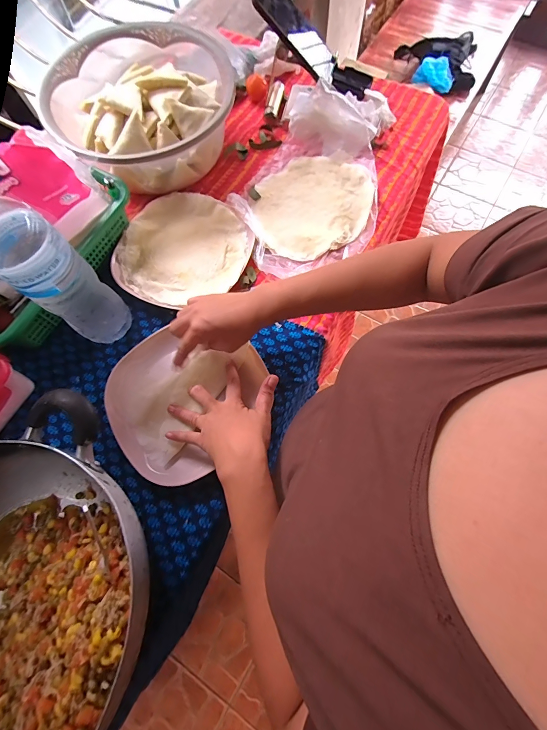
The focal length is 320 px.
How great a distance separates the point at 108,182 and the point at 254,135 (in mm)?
311

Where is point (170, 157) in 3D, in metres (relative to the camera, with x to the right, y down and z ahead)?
(-0.161, -0.324, 0.502)

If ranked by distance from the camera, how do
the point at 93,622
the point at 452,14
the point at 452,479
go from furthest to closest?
the point at 452,14, the point at 93,622, the point at 452,479

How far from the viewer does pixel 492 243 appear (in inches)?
10.74

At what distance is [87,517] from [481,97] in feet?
8.66

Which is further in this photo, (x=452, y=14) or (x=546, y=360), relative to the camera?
(x=452, y=14)

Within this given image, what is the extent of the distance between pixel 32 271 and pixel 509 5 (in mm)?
2345

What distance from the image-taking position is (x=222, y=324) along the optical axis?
0.39 meters

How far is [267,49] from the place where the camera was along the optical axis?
0.63 metres

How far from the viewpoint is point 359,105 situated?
0.59 m

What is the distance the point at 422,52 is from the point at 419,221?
1.12 meters

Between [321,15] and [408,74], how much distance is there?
488mm

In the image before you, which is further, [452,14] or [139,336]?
[452,14]

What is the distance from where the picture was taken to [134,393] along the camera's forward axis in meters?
0.46

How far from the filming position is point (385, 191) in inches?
22.09

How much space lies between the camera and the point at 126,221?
0.53 m

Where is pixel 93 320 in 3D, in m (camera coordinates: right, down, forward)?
(-0.247, -0.060, 0.440)

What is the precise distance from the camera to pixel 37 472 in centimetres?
40.0

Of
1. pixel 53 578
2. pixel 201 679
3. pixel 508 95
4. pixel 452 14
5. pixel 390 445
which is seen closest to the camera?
pixel 390 445

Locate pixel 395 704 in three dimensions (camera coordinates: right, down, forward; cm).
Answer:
(5.3, 14.7, 13.9)

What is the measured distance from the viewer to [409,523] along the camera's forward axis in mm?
167

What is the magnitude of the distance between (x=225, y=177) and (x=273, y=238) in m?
0.18

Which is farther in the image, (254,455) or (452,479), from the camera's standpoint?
(254,455)
